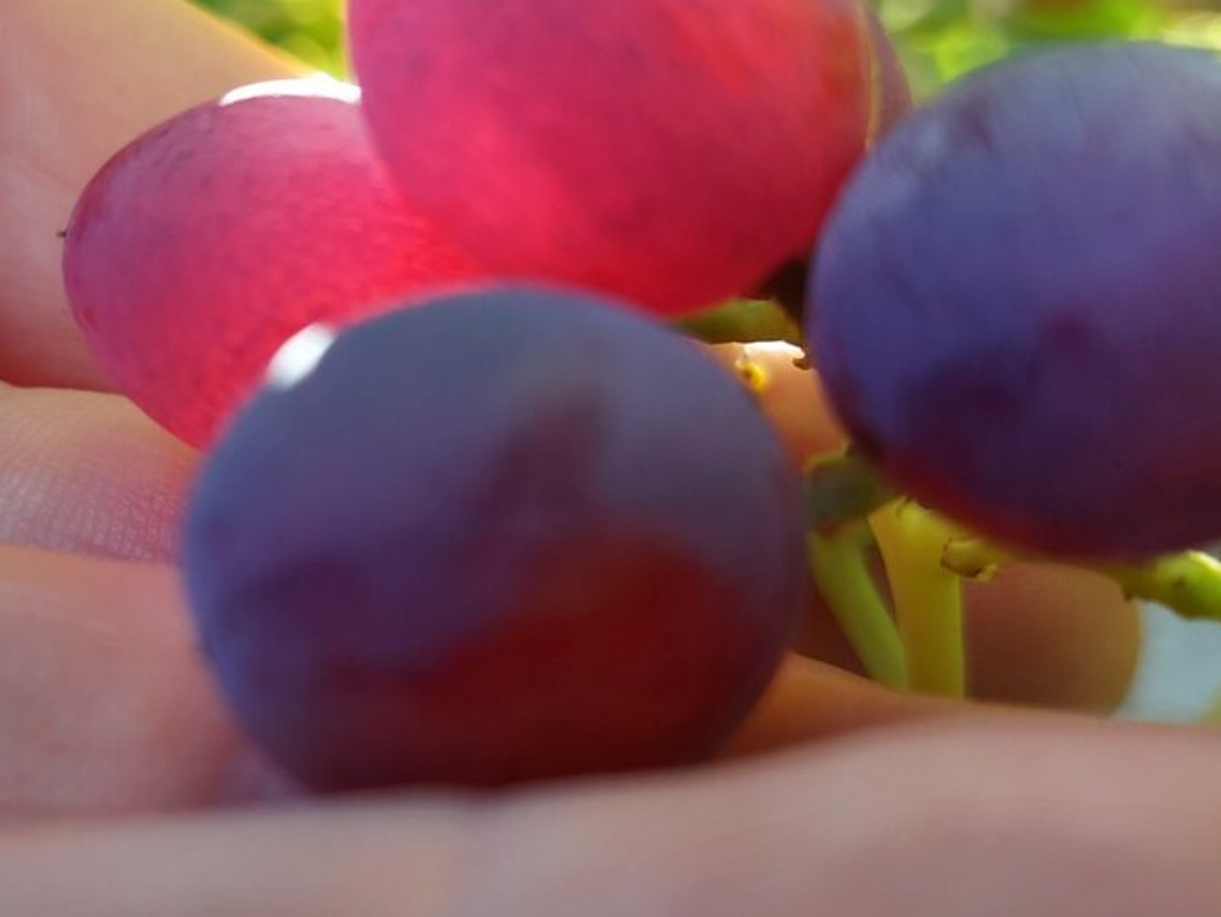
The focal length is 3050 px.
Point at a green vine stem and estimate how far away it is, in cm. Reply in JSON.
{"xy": [922, 597], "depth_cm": 13.6}
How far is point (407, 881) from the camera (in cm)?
10.6
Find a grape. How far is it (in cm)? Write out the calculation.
Location: (496, 546)
Endpoints: (188, 575), (798, 519)
Apparent span = sqrt((798 - 188)^2 + (575 - 519)^2) = 613 px
Real span ≈ 2.2 cm
Depth = focal length * real span / apparent span = 3050 * 2.2 / 613 = 10.9 cm
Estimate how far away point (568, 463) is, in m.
0.109
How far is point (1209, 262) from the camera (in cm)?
11.4
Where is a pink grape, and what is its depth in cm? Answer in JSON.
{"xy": [607, 35], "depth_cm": 12.8}
